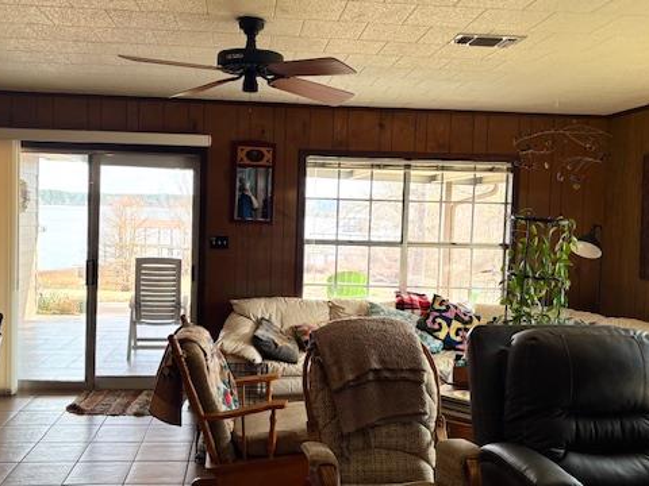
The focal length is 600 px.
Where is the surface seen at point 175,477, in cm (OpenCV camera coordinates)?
(-85, 133, 334)

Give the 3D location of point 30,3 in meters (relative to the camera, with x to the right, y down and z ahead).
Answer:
(-1.40, -1.14, 2.76)

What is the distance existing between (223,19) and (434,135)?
8.93 feet

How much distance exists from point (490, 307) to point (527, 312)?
2083 mm

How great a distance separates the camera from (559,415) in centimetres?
237

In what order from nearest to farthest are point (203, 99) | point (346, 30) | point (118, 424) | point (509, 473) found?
1. point (509, 473)
2. point (346, 30)
3. point (118, 424)
4. point (203, 99)

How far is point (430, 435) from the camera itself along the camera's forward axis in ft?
8.86

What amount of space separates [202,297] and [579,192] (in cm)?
346

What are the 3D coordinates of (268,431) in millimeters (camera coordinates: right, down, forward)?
(-288, 962, 3027)

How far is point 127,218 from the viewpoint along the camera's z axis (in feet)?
16.1

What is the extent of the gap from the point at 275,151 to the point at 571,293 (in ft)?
9.69

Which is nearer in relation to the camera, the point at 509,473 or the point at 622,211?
the point at 509,473

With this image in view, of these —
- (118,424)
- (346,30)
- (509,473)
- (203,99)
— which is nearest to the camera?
(509,473)

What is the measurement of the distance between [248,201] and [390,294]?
4.97ft

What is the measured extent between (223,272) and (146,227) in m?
0.75

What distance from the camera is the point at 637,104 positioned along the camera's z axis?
493 cm

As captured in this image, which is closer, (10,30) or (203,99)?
(10,30)

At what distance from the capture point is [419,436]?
8.73 ft

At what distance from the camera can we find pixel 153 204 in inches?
195

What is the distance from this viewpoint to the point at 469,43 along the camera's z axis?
3.34 metres

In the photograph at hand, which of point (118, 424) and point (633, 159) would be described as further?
point (633, 159)

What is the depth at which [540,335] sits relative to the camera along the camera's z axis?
2.47 meters

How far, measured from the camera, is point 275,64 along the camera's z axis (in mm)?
2743
